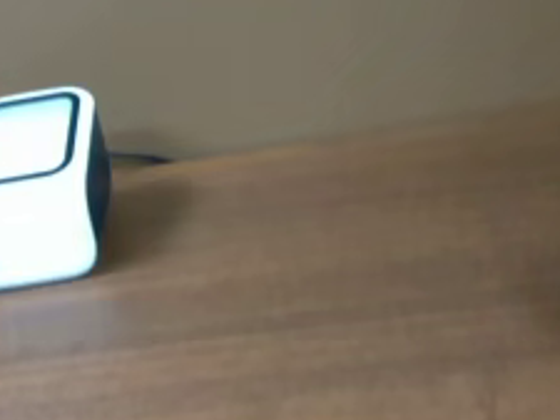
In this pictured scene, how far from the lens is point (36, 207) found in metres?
0.488

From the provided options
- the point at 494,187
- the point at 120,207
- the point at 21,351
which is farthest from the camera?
the point at 120,207

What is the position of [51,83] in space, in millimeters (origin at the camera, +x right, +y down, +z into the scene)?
(-174, -97, 614)

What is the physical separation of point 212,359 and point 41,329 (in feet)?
0.374

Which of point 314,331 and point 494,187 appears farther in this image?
point 494,187

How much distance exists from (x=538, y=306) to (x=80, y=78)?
377 mm

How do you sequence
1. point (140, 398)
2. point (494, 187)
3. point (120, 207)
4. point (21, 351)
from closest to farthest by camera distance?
point (140, 398) < point (21, 351) < point (494, 187) < point (120, 207)

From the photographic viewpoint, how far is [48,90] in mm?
563

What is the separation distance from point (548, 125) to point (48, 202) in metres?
0.357

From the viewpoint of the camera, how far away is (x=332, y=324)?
1.407 ft

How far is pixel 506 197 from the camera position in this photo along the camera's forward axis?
0.511 metres

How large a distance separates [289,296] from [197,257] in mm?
81

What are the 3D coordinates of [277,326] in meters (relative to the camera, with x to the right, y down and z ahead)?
(-0.001, 0.061, 0.435)

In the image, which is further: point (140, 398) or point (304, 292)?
point (304, 292)

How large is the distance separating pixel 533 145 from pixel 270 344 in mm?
261

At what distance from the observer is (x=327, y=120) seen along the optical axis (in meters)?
0.630

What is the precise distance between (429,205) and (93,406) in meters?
0.240

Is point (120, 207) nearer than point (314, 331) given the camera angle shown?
No

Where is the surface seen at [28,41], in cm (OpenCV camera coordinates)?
(-18.7, -12.6, 59.7)

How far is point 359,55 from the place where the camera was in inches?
23.74

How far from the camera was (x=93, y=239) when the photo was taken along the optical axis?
501 millimetres

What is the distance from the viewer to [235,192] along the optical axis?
0.578 metres

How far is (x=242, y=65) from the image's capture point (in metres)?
0.607
